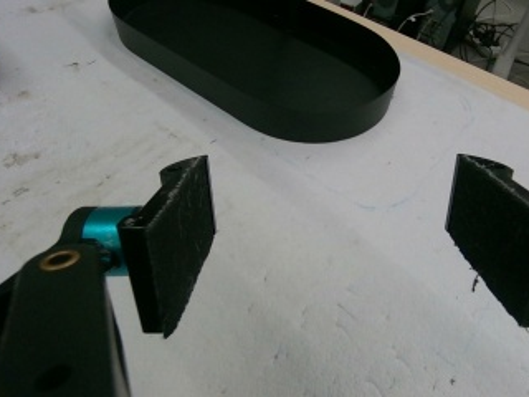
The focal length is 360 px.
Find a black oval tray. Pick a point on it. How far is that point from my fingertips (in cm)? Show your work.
Where the fingertips would meet: pixel (330, 219), depth: about 11.2 cm
Black oval tray: pixel (288, 65), depth: about 33.7 cm
Ahead = object depth - fingertip depth = 33.7 - 11.2 = 22.5 cm
Right of the fingertips: about -2.2 cm
Down from the fingertips: about -13.1 cm
Distance = sqrt(ahead^2 + right^2 + down^2) = sqrt(22.5^2 + (-2.2)^2 + (-13.1)^2) = 26.1 cm
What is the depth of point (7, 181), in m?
0.228
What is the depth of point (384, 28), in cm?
43.2
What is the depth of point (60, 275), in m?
0.065
